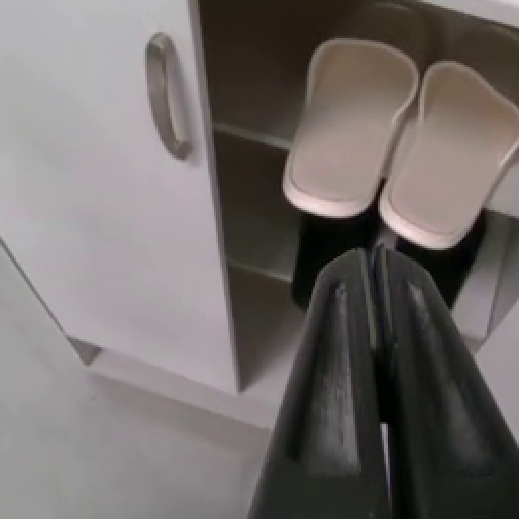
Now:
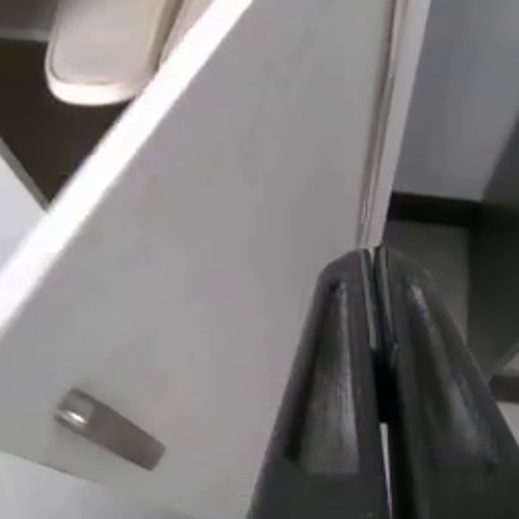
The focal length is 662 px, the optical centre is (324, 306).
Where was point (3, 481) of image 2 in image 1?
[65, 504]
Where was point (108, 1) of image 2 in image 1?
[342, 125]
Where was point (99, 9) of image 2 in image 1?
[334, 131]
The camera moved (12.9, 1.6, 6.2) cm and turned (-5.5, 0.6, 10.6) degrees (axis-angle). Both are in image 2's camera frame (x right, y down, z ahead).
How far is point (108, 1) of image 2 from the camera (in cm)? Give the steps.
Match in image 1: (342, 125)
Lens distortion: small
With the camera's turn undone = (342, 125) rotated by (5.5, -0.6, -10.6) degrees = (295, 55)
Disparity in x = 295 - 108 = 187 px
Pixels from centre = 295 - 324 = -29 px
Depth = (focal length × move right - pixels from centre × move ahead) / disparity = (662 × 12.9 - (-29) × 6.2) / 187 = (8539.8 - (-179.8)) / 187 = 8719.6 / 187 = 46.6 cm
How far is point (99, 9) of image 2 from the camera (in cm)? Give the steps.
Match in image 1: (334, 131)
Lens distortion: small
With the camera's turn undone = (334, 131) rotated by (5.5, -0.6, -10.6) degrees = (288, 63)
Disparity in x = 288 - 99 = 189 px
Pixels from centre = 288 - 324 = -36 px
Depth = (focal length × move right - pixels from centre × move ahead) / disparity = (662 × 12.9 - (-36) × 6.2) / 189 = (8539.8 - (-223.2)) / 189 = 8763 / 189 = 46.4 cm
